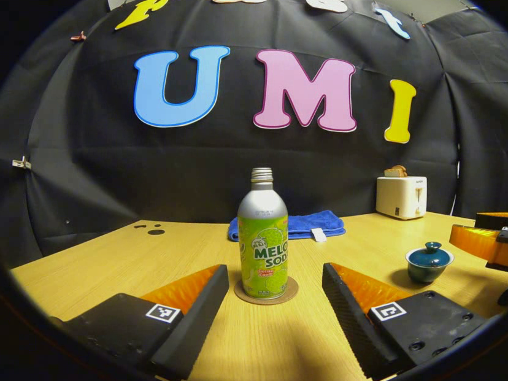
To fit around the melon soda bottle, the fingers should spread 5 cm.
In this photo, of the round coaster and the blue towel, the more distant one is the blue towel.
